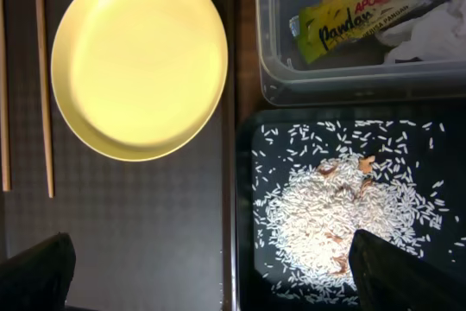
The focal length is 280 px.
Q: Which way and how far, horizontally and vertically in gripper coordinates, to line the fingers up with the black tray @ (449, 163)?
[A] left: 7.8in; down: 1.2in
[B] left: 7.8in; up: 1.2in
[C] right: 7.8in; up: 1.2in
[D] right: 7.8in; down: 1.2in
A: D
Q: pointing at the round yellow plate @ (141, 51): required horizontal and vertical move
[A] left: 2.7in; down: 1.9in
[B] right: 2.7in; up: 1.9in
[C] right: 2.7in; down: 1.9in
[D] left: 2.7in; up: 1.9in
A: D
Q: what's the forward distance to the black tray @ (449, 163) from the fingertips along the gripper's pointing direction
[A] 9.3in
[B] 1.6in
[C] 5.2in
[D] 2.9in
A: C
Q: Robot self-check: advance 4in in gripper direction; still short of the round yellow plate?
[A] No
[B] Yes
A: B
